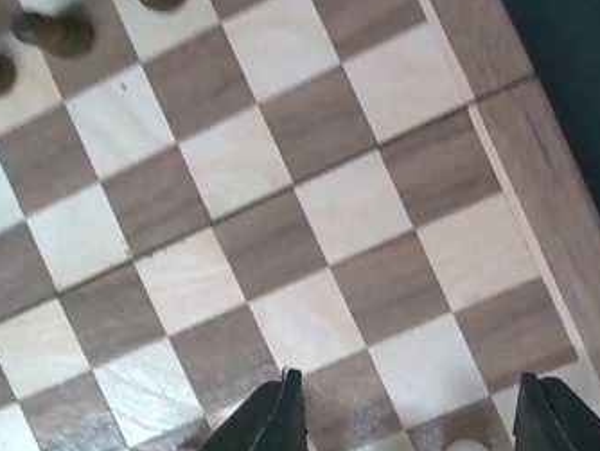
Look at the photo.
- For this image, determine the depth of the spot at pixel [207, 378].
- 24.7 cm.
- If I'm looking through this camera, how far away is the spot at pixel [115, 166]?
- 24.6 cm.
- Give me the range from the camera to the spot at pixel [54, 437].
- 26.3 cm.
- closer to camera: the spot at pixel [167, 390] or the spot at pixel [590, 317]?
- The spot at pixel [590, 317].
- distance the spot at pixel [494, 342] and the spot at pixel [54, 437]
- 15.7 cm.
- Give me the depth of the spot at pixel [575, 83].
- 23.0 cm.
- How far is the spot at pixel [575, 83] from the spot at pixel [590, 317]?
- 7.9 cm.
